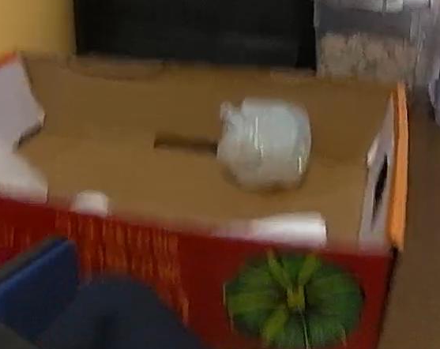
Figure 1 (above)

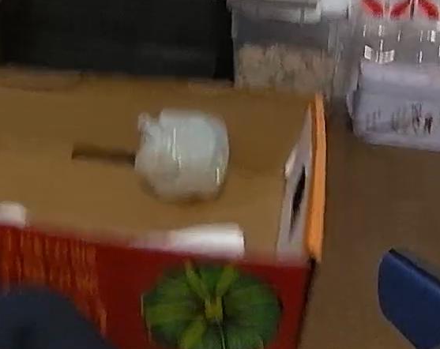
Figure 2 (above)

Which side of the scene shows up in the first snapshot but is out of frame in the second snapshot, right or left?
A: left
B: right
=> A: left
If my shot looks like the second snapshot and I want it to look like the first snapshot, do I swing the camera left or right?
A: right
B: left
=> B: left
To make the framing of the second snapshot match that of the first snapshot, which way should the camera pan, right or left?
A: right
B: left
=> B: left
